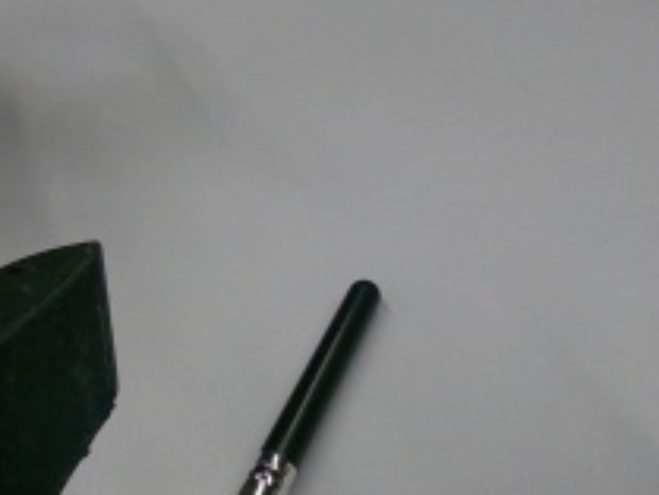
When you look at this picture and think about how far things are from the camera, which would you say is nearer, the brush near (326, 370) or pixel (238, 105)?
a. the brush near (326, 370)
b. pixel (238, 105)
a. the brush near (326, 370)
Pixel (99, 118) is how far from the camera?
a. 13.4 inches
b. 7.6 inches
a. 13.4 inches
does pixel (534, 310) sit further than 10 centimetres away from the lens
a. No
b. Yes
b. Yes
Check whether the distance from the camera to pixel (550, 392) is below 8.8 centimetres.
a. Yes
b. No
b. No
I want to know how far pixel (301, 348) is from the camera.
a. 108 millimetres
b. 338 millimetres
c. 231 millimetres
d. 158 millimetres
c. 231 millimetres
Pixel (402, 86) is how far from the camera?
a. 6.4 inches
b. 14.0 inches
b. 14.0 inches
